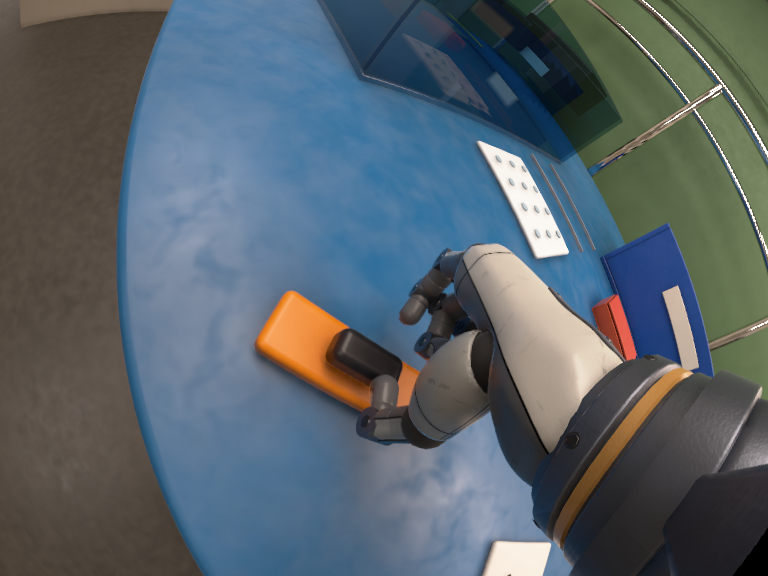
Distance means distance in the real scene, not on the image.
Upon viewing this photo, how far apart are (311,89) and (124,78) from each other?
1.45 m

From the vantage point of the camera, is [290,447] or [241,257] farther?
[241,257]

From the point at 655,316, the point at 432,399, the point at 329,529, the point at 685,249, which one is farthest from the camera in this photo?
the point at 685,249

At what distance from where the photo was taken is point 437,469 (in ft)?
0.70

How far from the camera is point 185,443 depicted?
0.436 ft

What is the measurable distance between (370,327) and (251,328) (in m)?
0.09

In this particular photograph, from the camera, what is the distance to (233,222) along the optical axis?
19.8 cm

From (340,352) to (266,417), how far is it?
6.3 centimetres

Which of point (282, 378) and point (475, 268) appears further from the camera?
point (282, 378)

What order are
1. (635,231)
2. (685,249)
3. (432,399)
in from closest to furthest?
(432,399) < (685,249) < (635,231)

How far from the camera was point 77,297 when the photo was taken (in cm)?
59.2

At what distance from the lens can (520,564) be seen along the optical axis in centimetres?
20.5

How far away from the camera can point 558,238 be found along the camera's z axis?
0.50 m

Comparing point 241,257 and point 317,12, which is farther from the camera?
point 317,12

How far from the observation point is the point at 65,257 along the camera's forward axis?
59.1cm

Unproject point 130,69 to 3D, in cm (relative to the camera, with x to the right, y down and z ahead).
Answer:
(-122.0, -105.1, 86.9)

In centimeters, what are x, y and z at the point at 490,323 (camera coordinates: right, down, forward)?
(3.5, 1.2, 9.7)

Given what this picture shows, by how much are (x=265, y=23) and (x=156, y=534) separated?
3.777ft

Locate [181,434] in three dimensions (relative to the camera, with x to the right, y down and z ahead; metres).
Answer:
(-0.112, 0.081, 0.134)

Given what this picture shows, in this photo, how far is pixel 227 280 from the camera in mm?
182

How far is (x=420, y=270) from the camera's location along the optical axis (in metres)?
0.28

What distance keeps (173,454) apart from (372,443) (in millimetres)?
129

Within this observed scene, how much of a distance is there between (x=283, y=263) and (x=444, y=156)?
286mm
